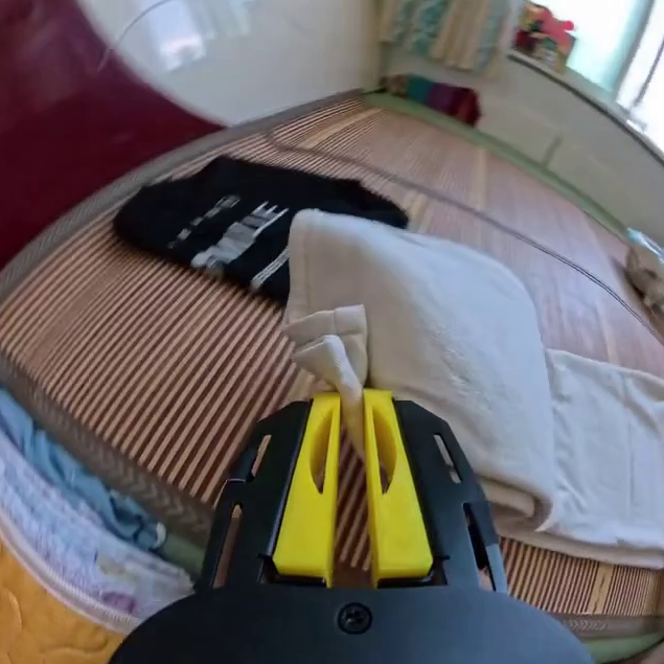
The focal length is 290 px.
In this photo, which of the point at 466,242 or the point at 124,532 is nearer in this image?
the point at 124,532

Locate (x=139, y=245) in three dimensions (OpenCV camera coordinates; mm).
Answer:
(-293, -145, 399)

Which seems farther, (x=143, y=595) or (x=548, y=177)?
(x=548, y=177)

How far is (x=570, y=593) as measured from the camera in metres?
0.187

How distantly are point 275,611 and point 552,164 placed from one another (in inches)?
80.01

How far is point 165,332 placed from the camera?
328mm

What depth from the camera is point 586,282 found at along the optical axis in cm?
58.1

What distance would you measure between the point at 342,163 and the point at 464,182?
0.361m

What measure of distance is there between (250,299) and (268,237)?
4.57 inches

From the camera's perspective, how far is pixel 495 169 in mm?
945

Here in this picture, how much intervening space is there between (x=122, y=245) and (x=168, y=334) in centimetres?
22.2

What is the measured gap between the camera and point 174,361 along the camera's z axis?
308 mm

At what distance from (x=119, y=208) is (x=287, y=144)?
48.1cm

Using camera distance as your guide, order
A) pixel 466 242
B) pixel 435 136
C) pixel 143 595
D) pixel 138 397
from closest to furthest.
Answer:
1. pixel 143 595
2. pixel 138 397
3. pixel 466 242
4. pixel 435 136

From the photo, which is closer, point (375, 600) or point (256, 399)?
point (375, 600)

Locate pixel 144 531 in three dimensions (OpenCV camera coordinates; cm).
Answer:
(-17.8, 17.2, 19.7)

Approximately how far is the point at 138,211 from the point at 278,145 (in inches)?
18.02

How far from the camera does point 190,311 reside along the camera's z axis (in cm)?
35.2

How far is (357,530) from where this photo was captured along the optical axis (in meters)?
0.225

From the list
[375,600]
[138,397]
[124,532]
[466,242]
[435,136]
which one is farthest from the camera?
[435,136]

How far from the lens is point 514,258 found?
0.558 m

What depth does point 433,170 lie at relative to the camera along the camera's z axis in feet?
2.519

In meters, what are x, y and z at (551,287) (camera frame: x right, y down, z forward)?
(0.458, -0.117, 0.525)
